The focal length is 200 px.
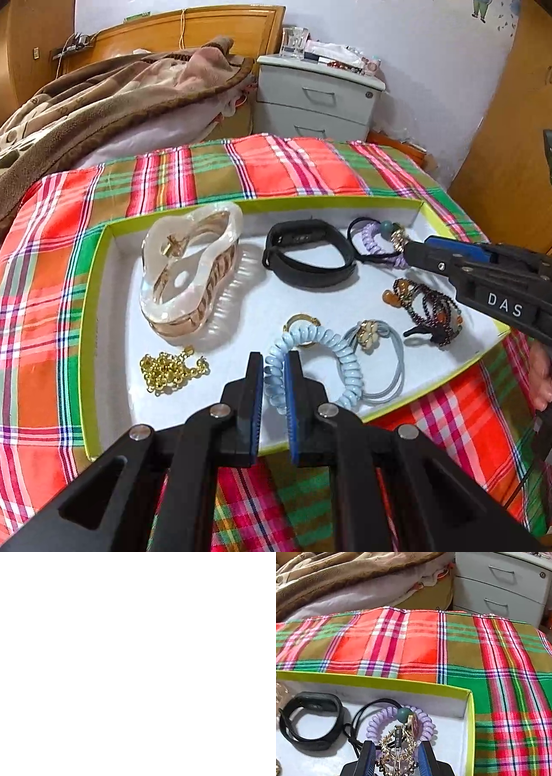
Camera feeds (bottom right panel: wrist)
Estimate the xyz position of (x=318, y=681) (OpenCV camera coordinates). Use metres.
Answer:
(-0.089, 0.014, 0.168)

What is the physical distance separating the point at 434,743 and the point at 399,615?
19.9 centimetres

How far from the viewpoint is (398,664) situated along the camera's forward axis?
21.2cm

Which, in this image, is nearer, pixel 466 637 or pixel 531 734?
pixel 531 734

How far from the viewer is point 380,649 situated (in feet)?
0.738

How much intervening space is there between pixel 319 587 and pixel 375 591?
0.165 meters

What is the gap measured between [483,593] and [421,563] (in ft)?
0.928

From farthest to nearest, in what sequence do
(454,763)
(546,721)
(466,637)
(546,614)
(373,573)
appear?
(546,614) → (373,573) → (466,637) → (546,721) → (454,763)

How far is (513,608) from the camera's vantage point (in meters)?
0.678

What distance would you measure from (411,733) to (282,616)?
0.475 m

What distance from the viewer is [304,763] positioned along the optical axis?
12.7 centimetres

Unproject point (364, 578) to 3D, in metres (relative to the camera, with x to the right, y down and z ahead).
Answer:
(-0.133, -0.250, 0.512)

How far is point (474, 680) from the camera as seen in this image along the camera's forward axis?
195mm

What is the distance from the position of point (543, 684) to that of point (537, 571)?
0.576 metres

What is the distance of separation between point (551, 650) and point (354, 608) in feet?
1.547

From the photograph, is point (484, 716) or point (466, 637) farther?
point (466, 637)

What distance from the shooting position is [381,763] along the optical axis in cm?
12.0

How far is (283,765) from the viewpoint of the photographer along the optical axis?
0.406ft

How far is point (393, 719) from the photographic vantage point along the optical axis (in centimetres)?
15.8

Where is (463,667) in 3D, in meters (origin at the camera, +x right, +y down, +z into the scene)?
(0.054, 0.003, 0.208)

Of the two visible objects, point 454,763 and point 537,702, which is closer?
point 454,763

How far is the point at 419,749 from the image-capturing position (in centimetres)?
11.0

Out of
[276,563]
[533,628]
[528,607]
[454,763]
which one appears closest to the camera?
[454,763]
